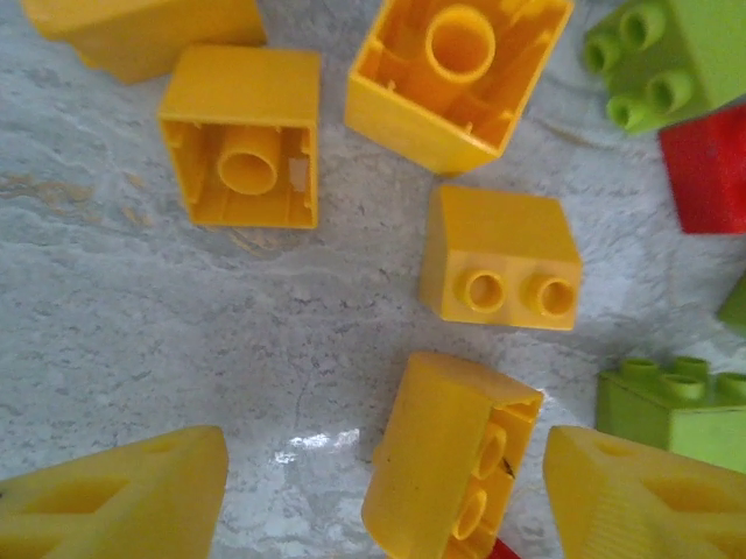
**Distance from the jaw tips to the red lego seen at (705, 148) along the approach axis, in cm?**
5.2

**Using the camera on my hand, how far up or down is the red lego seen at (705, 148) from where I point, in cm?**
up: 5.2

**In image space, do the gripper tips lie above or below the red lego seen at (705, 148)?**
below

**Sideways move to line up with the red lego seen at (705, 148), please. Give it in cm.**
right: 8.3

